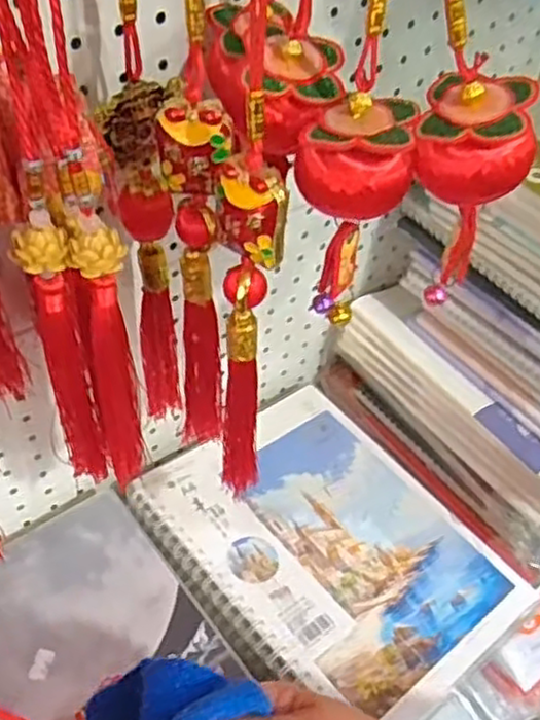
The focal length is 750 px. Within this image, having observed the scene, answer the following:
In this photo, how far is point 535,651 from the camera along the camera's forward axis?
82.9cm

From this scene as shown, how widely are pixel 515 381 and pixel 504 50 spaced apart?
0.27 m

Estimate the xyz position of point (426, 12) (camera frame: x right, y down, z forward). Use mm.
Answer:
(108, -238, 528)

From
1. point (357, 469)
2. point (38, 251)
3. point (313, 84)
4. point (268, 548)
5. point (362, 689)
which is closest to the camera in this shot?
point (38, 251)

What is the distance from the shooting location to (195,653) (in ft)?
1.72

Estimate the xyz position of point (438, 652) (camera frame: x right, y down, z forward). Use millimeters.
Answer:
(129, 224, 560)

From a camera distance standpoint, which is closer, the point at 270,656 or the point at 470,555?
the point at 270,656

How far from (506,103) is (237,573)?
39.2 cm

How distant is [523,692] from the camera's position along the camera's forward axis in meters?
0.81

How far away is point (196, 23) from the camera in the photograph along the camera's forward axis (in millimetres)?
312

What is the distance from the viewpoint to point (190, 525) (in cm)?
59.8

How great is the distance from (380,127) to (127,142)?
0.13m

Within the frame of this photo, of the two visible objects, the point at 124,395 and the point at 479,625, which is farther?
the point at 479,625

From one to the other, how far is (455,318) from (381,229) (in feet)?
0.34

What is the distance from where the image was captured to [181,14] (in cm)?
42.2

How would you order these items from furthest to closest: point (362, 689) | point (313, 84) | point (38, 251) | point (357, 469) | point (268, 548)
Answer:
point (357, 469)
point (268, 548)
point (362, 689)
point (313, 84)
point (38, 251)

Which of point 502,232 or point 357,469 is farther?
point 357,469

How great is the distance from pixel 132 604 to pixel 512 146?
15.91 inches

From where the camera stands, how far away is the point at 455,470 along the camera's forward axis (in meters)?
0.67

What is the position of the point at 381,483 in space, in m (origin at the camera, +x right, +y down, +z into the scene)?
(0.098, 0.110, 0.658)

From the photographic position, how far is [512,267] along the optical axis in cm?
57.1

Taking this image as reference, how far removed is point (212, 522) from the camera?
606 mm

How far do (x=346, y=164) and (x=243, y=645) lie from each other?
1.209 ft
